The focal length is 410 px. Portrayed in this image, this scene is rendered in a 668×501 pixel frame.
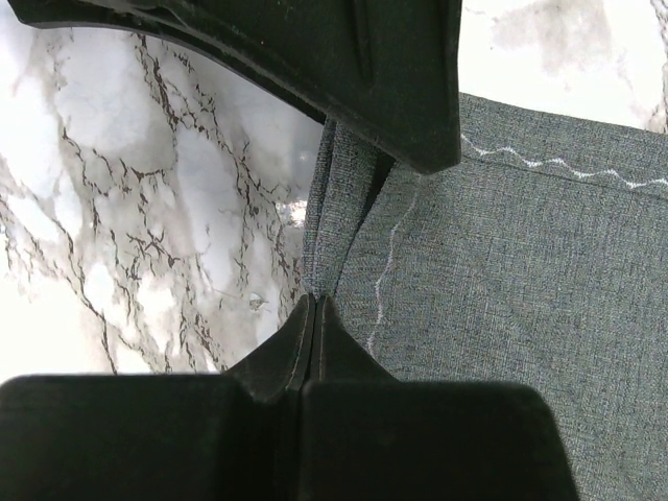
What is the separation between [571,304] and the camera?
17.6cm

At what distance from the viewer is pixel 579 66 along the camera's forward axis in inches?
7.14

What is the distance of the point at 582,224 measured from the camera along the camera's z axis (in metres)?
0.177

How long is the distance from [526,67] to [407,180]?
0.078 m

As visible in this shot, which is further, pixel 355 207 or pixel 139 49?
pixel 139 49

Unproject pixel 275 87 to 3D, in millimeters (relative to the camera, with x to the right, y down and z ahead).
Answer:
(-22, -60, 145)

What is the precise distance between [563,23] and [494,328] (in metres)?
0.140

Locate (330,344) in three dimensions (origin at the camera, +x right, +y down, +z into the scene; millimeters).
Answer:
(-2, 21, 97)

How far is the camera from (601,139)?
0.583 feet

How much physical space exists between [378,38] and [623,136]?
14.6 centimetres

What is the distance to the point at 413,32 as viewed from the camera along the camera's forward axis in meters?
0.093

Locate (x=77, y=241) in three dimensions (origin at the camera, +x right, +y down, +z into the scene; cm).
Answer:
(-11.8, -0.6, 18.5)

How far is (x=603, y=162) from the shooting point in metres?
0.177

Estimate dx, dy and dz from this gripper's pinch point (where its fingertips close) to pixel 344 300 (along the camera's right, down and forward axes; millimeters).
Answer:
(10, 0, 19)

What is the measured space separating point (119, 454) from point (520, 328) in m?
0.174

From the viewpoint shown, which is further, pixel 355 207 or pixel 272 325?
pixel 272 325

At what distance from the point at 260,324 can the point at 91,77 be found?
0.137 meters

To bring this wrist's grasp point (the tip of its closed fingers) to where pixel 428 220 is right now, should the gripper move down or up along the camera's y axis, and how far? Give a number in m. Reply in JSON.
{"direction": "up", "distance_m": 0.034}

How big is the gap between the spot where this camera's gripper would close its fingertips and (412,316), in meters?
0.047

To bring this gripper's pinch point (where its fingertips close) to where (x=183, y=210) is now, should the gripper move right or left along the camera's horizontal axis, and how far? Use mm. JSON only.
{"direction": "left", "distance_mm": 63}

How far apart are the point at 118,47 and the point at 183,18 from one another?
0.148 meters

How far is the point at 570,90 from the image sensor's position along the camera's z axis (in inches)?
7.14

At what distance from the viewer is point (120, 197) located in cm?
18.5

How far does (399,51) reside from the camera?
0.307ft
